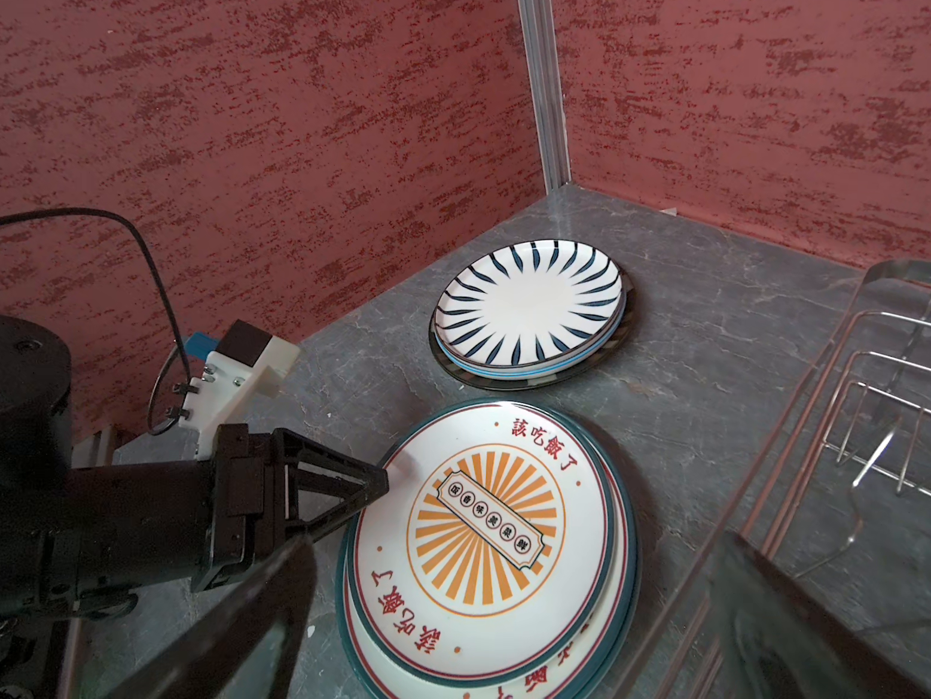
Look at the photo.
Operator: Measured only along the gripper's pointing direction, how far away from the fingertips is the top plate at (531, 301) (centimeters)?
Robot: 34.5
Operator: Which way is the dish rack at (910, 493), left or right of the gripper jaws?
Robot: right
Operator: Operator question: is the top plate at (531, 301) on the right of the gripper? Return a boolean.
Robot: true
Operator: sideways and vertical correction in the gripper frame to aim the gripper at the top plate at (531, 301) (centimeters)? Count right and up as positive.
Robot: 3.2, -8.5
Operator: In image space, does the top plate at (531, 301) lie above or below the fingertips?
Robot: above
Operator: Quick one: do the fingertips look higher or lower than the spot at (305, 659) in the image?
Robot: higher
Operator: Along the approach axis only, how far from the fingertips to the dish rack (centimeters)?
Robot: 12.1
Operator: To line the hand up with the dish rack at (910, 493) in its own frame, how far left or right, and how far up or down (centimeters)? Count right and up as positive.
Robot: 26.0, -11.5
